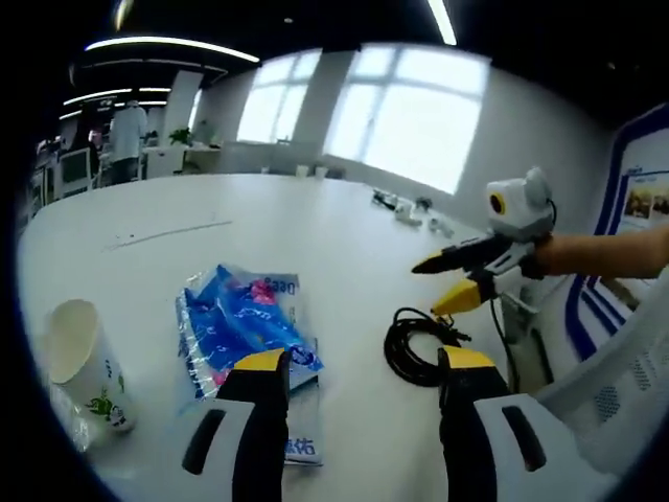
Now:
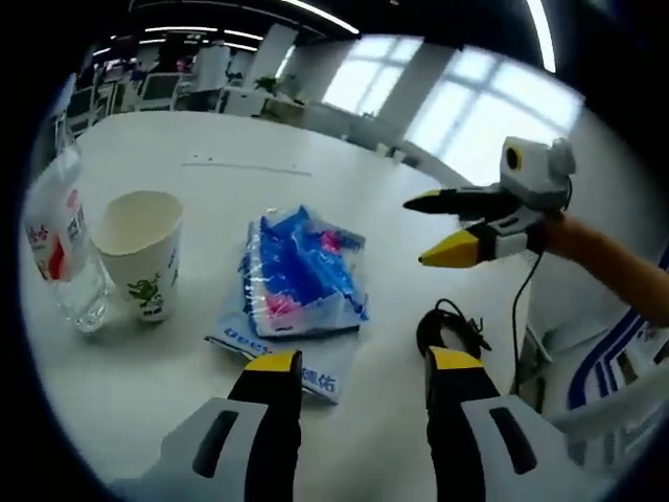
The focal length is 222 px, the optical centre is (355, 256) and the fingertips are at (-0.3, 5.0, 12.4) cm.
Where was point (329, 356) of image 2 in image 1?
[296, 418]
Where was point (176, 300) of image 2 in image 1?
[133, 404]
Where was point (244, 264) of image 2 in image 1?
[182, 346]
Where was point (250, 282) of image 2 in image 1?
[193, 365]
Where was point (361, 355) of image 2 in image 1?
[329, 403]
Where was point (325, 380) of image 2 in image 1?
[302, 443]
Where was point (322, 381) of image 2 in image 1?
[299, 445]
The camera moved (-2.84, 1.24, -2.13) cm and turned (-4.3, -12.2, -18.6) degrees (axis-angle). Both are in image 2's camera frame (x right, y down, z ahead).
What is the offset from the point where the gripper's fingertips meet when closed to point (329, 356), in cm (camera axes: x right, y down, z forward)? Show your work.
In image 1: (296, 418)
Lens distortion: too large to triangulate
Depth: about 17.0 cm
Right of the camera: about -2.2 cm
Down from the camera: about 8.2 cm
Offset = (right, down, depth) - fingertips = (-2.2, 8.2, 17.0) - (-0.3, 5.0, 12.4) = (-1.9, 3.2, 4.6) cm
Between the fingers? no
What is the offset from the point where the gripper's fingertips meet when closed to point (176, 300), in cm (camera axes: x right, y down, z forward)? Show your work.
In image 1: (133, 404)
Lens distortion: too large to triangulate
Depth: about 13.4 cm
Right of the camera: about -14.6 cm
Down from the camera: about 3.6 cm
Offset = (right, down, depth) - fingertips = (-14.6, 3.6, 13.4) - (-0.3, 5.0, 12.4) = (-14.3, -1.4, 1.0) cm
Between the fingers? no
